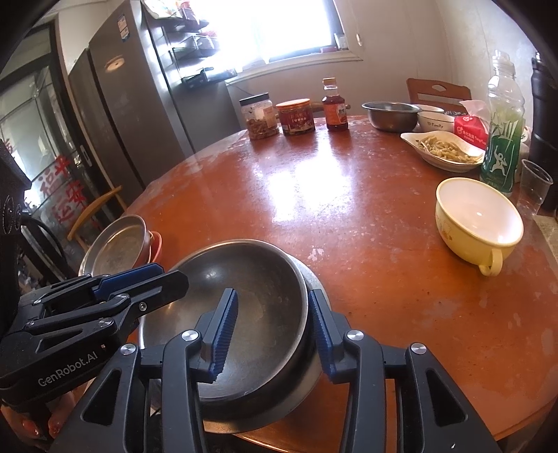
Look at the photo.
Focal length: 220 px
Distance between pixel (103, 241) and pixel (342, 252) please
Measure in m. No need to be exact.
About 0.36m
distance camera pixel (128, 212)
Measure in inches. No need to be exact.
About 19in
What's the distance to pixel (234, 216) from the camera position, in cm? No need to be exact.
About 32cm
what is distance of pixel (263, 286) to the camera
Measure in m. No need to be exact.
About 0.16m
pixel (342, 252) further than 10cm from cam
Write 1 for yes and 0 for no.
1
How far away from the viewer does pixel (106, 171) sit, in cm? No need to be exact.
About 124cm
